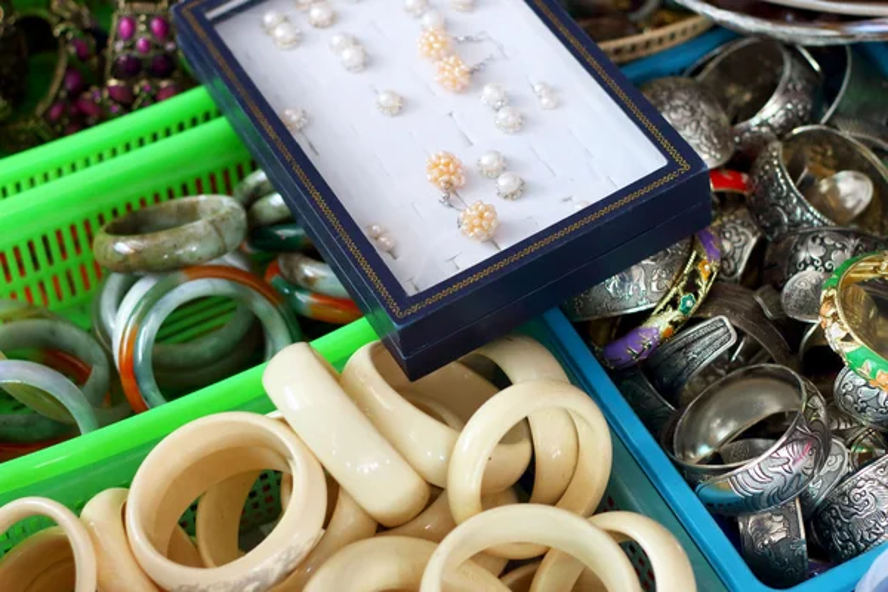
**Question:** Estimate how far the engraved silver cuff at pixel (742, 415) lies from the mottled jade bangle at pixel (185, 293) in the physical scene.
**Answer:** 24.3cm.

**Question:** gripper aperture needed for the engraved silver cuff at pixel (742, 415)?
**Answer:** 6.2cm.

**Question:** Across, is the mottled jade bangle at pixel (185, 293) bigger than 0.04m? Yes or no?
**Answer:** Yes.

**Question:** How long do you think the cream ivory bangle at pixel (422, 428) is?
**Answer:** 7.9cm.

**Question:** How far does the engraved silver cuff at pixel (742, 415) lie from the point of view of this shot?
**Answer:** 68.7cm.

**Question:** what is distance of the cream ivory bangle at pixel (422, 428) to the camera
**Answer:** 61.0cm.

